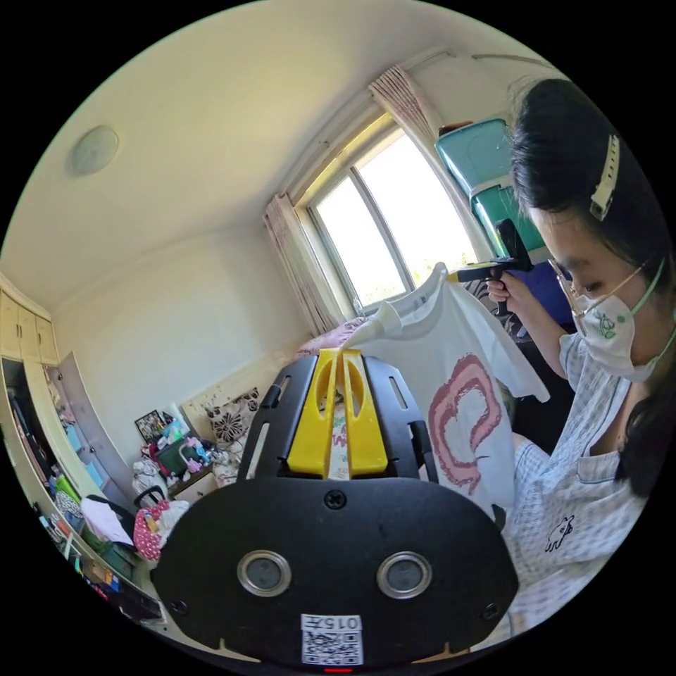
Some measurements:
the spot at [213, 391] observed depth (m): 2.085
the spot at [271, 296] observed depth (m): 2.679
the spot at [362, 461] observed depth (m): 0.062
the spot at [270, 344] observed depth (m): 2.600
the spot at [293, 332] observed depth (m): 2.825
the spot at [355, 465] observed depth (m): 0.060
